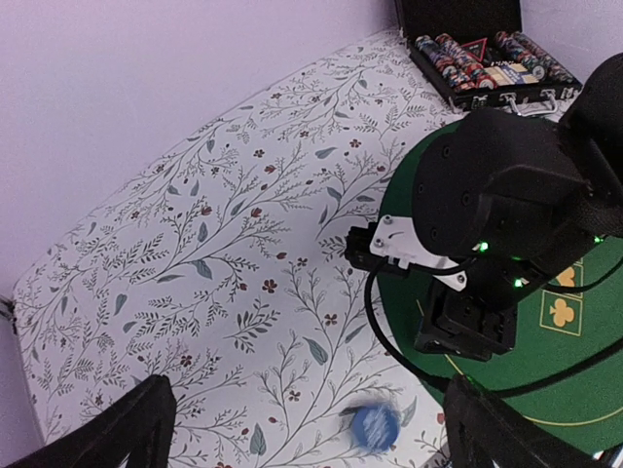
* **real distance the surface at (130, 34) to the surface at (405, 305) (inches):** 20
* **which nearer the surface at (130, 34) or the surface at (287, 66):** surface at (130, 34)
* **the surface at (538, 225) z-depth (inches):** 5
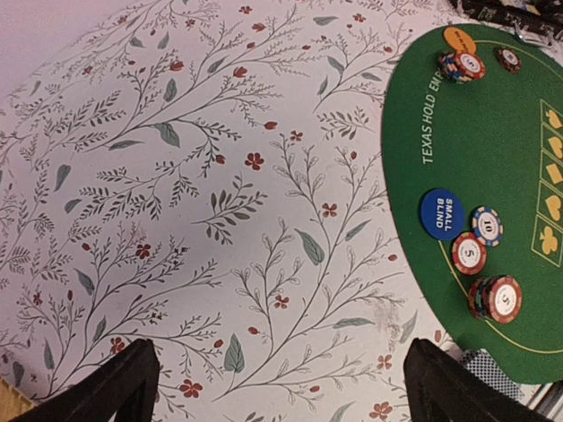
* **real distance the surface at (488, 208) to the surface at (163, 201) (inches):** 12
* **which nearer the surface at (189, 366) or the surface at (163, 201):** surface at (189, 366)
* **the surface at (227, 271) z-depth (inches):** 10
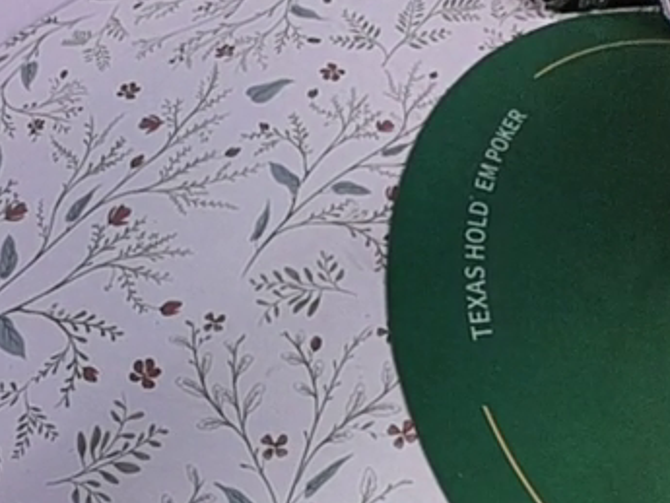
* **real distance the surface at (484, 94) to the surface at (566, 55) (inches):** 3
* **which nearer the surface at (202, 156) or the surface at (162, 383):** surface at (162, 383)
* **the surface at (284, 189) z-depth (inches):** 15
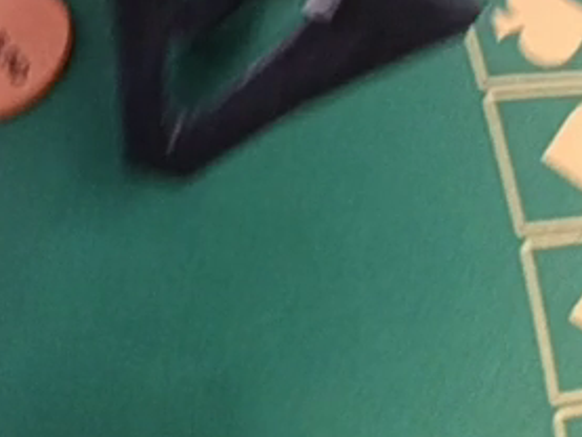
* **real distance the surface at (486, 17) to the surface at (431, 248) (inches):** 3
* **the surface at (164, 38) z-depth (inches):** 5
